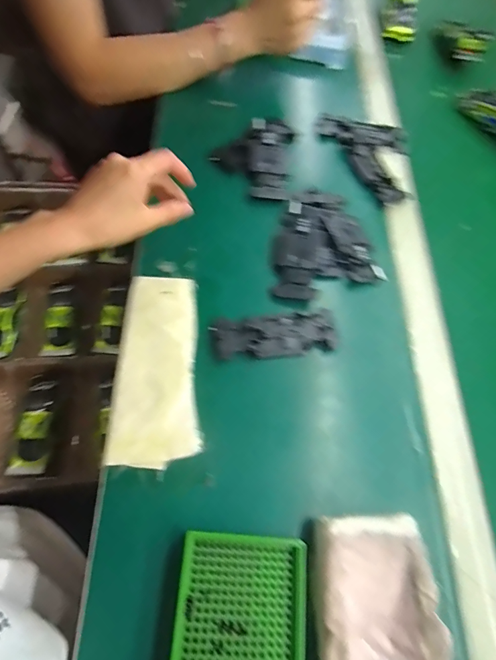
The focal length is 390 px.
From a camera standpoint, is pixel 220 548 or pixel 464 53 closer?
pixel 220 548

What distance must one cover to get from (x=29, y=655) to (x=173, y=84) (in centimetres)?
61.5

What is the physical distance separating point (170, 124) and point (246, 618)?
0.619 metres

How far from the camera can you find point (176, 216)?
37.1cm

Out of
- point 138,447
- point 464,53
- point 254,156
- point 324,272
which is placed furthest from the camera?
point 464,53

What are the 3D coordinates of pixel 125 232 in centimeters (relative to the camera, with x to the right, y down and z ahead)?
(-10.9, -8.7, 34.8)

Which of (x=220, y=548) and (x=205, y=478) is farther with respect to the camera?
(x=205, y=478)

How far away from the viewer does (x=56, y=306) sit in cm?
54.5

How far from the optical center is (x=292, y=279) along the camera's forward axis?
428mm

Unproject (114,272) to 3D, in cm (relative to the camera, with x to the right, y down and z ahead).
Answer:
(-19.9, -8.5, 58.2)

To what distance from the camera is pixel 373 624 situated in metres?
0.287

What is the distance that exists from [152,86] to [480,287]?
0.542 m

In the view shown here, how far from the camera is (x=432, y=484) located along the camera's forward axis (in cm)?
35.7

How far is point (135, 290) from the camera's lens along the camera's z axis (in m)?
0.403

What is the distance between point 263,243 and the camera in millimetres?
444

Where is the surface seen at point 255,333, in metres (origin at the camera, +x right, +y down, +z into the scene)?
(0.007, 0.003, 0.394)

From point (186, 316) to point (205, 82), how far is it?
1.254 ft

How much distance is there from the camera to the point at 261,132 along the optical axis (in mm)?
513

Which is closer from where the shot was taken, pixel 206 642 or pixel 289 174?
pixel 206 642

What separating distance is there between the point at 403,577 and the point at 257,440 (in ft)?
0.515

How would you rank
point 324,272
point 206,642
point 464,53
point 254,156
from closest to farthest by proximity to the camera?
1. point 206,642
2. point 324,272
3. point 254,156
4. point 464,53

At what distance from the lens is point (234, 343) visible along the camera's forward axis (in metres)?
0.382

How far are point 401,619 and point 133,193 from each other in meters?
0.398
